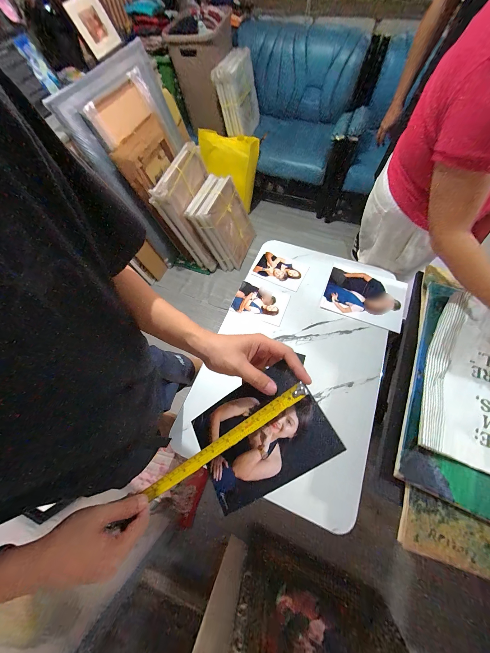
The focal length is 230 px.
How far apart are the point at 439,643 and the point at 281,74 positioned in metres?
3.520

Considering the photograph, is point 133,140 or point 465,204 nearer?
point 465,204

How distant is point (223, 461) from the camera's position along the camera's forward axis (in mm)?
307

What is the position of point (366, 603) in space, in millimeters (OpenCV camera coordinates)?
(440, 999, 833)

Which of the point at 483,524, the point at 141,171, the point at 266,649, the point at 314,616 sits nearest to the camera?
the point at 483,524

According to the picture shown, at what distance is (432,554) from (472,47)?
97.4 centimetres

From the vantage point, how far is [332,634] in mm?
744

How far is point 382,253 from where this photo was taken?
0.842 meters

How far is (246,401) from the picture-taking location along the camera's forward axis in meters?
0.313

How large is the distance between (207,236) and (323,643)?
1771mm

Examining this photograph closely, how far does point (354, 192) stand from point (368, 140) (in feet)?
0.984

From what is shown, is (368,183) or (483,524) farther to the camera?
(368,183)

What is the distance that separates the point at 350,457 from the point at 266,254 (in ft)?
2.304

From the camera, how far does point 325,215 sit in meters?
1.847

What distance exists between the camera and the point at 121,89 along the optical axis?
1.196 metres

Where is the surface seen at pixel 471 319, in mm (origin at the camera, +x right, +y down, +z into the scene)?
(527, -16, 537)

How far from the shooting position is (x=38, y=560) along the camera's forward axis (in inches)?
9.57

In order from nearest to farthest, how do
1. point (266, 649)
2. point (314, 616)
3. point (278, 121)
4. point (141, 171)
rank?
point (266, 649) < point (314, 616) < point (141, 171) < point (278, 121)

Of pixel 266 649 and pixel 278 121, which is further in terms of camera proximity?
pixel 278 121

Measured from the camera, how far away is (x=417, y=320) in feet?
2.097

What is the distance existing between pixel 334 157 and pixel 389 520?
1.886 meters

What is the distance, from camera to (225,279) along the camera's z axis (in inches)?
63.26

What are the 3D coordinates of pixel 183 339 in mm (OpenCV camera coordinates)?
(-89, 20, 337)
